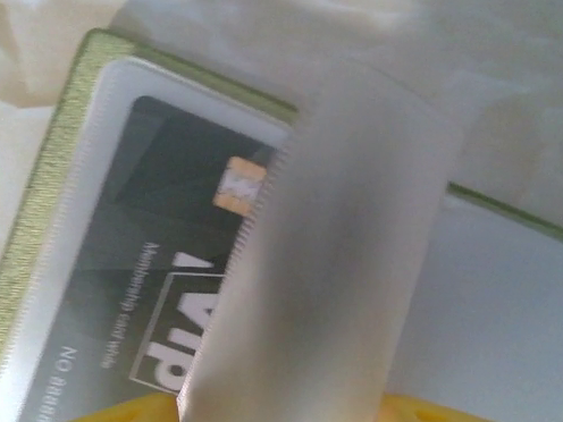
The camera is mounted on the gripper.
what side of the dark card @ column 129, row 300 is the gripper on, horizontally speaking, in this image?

right

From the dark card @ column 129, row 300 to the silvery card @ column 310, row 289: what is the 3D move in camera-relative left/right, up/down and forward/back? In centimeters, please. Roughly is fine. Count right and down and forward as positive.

[4, 0, 0]

